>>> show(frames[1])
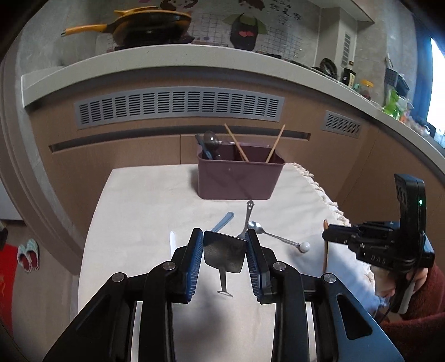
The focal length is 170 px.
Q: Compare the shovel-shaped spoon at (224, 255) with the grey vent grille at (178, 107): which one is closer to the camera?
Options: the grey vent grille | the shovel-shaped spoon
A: the shovel-shaped spoon
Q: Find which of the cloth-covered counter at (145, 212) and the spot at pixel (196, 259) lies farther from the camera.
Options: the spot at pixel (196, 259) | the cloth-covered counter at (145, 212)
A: the cloth-covered counter at (145, 212)
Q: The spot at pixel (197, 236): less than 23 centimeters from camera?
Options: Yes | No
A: Yes
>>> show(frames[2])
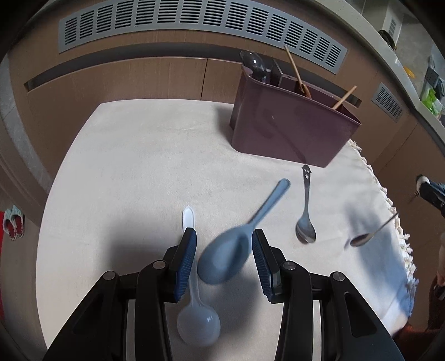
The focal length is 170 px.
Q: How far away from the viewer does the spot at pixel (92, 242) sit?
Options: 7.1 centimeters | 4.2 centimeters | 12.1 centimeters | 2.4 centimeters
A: 12.1 centimeters
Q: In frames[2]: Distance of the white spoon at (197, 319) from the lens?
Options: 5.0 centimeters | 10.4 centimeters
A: 10.4 centimeters
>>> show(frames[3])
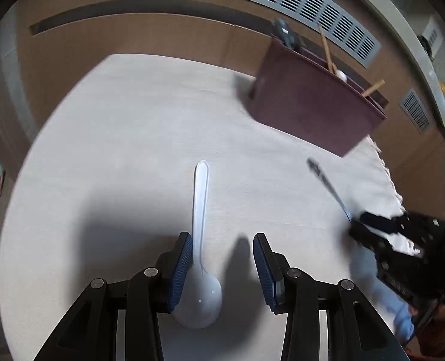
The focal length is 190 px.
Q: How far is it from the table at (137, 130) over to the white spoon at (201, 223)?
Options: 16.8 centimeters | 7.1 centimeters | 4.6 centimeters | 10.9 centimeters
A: 10.9 centimeters
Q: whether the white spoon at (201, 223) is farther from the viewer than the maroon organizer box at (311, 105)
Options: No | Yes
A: No
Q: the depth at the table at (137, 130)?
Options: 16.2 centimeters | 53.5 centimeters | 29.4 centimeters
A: 16.2 centimeters
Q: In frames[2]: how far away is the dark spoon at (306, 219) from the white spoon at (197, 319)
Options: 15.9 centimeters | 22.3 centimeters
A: 15.9 centimeters
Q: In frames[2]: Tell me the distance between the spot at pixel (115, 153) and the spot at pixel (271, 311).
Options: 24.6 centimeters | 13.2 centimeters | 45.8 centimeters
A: 24.6 centimeters
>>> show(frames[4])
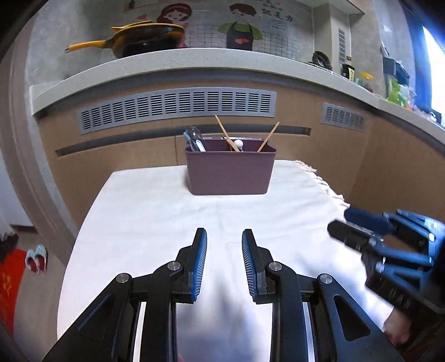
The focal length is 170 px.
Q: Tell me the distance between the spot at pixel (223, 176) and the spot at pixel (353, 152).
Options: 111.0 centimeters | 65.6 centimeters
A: 65.6 centimeters
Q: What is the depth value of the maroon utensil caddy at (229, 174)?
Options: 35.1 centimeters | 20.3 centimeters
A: 35.1 centimeters
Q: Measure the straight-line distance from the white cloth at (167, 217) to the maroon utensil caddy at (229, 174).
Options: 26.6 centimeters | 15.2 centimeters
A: 15.2 centimeters
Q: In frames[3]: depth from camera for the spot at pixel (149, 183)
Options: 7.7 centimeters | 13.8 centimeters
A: 13.8 centimeters
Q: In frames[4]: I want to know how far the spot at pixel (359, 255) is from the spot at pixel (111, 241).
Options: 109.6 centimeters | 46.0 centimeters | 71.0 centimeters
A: 46.0 centimeters
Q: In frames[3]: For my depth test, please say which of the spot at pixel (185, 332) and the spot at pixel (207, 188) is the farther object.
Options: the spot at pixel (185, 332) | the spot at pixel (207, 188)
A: the spot at pixel (207, 188)
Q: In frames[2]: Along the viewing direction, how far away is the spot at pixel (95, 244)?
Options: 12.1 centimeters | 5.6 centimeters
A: 12.1 centimeters
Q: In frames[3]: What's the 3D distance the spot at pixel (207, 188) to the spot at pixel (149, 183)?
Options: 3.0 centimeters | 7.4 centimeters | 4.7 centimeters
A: 4.7 centimeters
